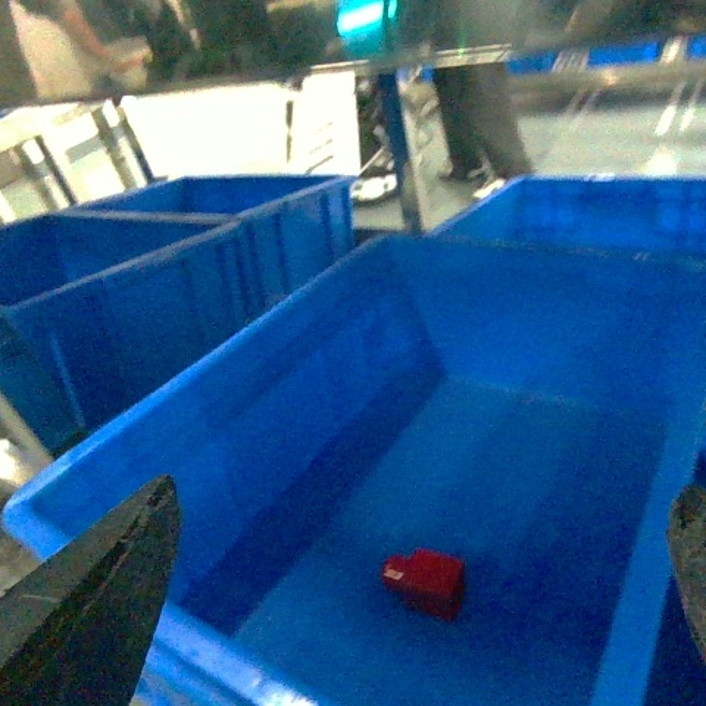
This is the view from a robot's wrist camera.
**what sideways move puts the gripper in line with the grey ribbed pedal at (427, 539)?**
grey ribbed pedal not found

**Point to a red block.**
(428, 581)

